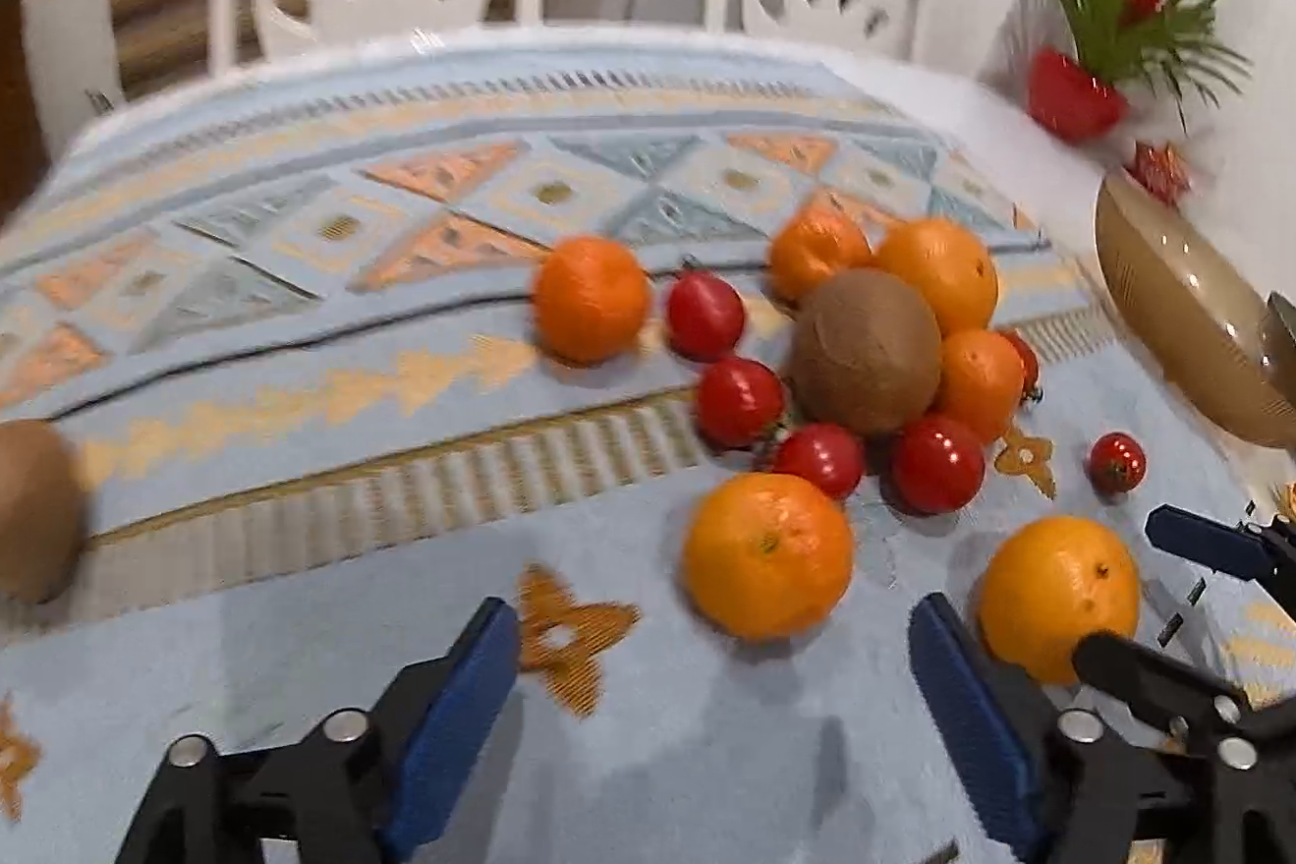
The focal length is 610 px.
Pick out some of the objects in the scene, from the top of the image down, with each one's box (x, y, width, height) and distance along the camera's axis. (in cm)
1. red plant pot: [1028, 48, 100, 96], 61.3 cm
2. red cherry tomato: [665, 269, 82, 93], 20.5 cm
3. brown kiwi: [790, 269, 151, 168], 18.6 cm
4. red cherry tomato: [696, 357, 88, 91], 18.1 cm
5. red cherry tomato: [891, 414, 95, 100], 18.5 cm
6. red cherry tomato: [771, 424, 94, 77], 17.5 cm
7. red cherry tomato: [1087, 432, 60, 64], 22.2 cm

